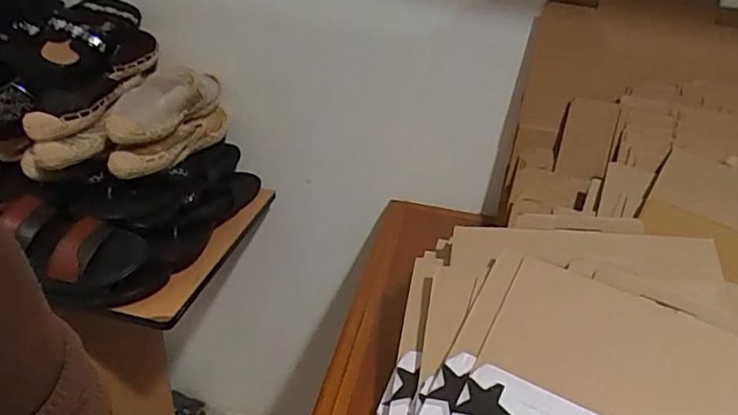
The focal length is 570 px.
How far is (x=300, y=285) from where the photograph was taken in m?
1.246

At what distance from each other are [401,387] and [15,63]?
0.698 meters

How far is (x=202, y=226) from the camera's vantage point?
86.0 cm

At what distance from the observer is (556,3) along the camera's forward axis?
823mm

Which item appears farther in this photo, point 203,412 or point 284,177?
point 203,412

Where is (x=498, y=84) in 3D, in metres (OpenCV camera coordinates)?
(0.230, -0.219, 1.018)

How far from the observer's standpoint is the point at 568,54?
3.131ft

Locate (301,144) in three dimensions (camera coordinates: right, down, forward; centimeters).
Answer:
(-13.1, -12.3, 111.3)

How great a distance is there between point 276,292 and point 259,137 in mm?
360

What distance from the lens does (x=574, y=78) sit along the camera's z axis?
1.005 meters

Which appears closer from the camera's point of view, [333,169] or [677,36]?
[677,36]

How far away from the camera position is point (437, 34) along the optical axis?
3.272ft

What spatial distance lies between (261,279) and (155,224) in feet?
1.484

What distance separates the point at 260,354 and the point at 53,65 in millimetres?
790

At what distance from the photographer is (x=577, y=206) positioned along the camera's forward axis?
827mm

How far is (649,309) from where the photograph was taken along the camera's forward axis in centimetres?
55.3

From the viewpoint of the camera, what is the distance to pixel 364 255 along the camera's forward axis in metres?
1.130

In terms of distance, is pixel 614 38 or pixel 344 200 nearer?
pixel 614 38

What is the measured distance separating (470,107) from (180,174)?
1.716ft

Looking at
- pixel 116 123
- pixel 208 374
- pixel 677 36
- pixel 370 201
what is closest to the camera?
pixel 116 123

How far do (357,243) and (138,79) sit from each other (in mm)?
491

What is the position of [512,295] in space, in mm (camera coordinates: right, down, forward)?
(148, 91, 591)

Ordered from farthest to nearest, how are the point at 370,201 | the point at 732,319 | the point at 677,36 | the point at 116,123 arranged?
the point at 370,201 > the point at 677,36 > the point at 116,123 > the point at 732,319
